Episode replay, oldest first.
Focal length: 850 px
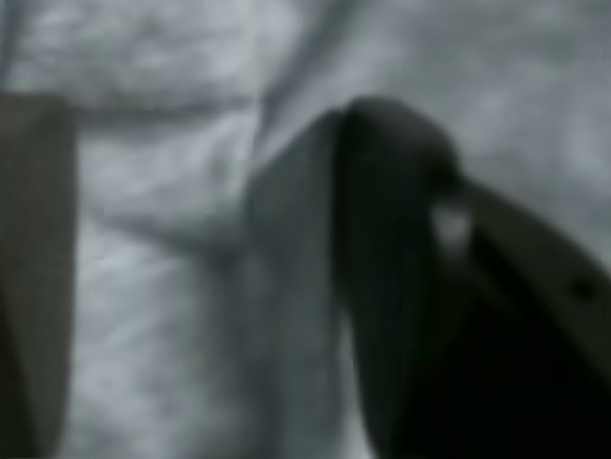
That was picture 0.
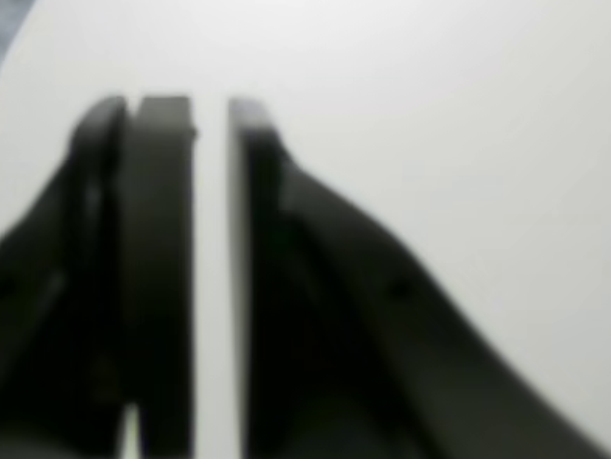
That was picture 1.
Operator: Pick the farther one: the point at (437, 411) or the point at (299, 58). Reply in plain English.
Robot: The point at (299, 58) is further.
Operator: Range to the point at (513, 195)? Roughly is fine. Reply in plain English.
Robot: Roughly 28 cm.
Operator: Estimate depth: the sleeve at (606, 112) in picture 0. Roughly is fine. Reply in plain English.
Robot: I'd estimate 12 cm.
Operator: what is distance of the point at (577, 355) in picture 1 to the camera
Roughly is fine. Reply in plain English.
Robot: Approximately 29 cm.
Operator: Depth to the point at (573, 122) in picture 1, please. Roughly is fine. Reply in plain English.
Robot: That's 29 cm.
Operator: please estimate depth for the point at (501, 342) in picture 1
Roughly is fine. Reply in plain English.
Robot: I'd estimate 27 cm.
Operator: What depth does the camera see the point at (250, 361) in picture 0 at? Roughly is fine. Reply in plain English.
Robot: I'd say 12 cm.
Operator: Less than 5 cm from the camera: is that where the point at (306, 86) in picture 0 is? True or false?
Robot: False.
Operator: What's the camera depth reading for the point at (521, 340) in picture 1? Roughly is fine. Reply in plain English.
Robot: 28 cm from the camera.
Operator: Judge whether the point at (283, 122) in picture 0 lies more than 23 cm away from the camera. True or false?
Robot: False.
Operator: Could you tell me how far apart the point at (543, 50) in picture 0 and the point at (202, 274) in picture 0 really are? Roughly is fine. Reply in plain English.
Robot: I'd say 6 cm.
